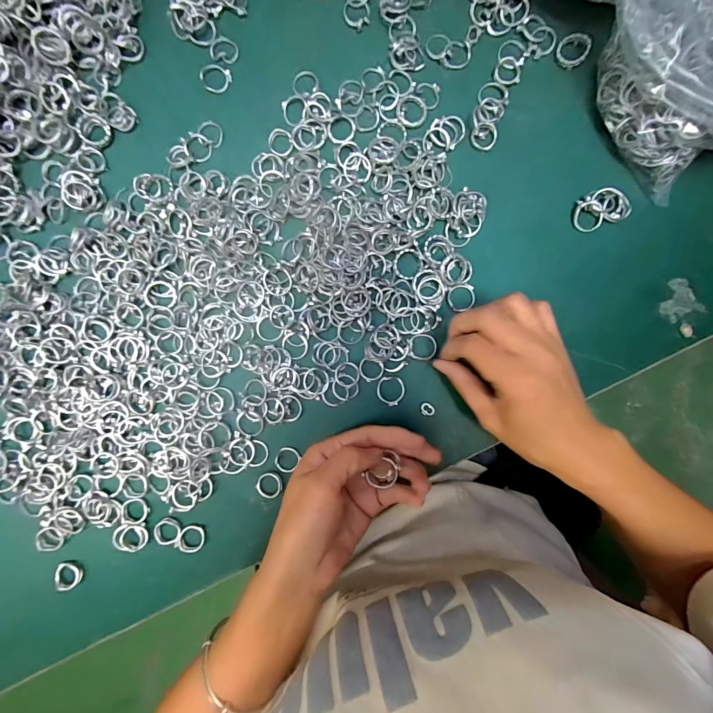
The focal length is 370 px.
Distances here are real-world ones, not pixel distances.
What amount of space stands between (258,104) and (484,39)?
0.186m

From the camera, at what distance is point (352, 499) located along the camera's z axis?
255mm

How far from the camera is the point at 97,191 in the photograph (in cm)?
29.3

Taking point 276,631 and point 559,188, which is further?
point 559,188

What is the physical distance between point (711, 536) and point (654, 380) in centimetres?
83.4

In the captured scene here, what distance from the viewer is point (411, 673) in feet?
0.576

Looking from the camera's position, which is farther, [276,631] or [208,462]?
[208,462]

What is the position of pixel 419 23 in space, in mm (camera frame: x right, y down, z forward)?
(50, -264, 289)

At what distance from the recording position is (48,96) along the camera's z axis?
28.8 cm

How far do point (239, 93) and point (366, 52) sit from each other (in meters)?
0.107

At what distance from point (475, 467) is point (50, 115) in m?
0.491

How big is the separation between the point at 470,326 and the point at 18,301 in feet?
1.144

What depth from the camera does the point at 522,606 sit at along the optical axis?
0.608 ft

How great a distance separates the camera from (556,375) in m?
0.219

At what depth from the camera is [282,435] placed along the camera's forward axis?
0.294m

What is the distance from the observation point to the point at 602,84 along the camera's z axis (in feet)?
0.917

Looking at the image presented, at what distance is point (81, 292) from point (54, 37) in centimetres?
19.2

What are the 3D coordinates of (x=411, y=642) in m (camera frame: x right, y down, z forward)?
(0.028, 0.146, 0.187)

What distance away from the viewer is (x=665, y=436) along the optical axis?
921mm

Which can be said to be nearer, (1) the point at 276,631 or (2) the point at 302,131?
(1) the point at 276,631

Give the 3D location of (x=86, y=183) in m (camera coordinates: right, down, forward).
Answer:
(-0.214, -0.137, 0.290)
